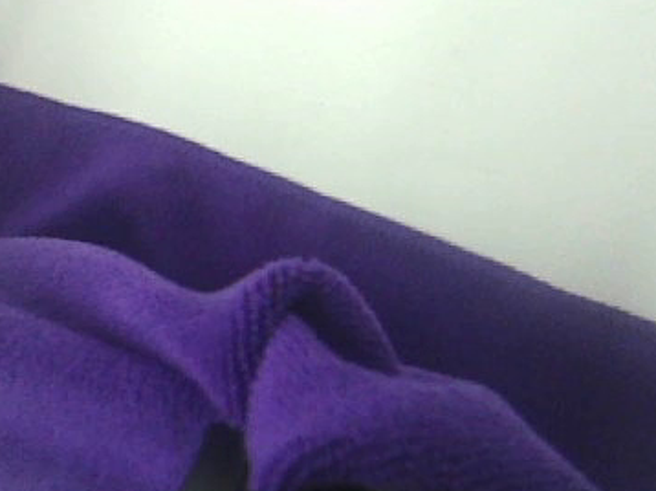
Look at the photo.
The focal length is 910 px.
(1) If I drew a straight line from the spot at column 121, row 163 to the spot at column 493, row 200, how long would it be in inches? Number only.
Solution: 4.4
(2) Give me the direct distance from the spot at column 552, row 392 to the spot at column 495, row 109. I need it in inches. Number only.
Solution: 3.3
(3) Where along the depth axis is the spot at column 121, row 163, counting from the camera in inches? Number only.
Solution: 10.9
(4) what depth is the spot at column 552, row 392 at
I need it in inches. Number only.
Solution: 9.2
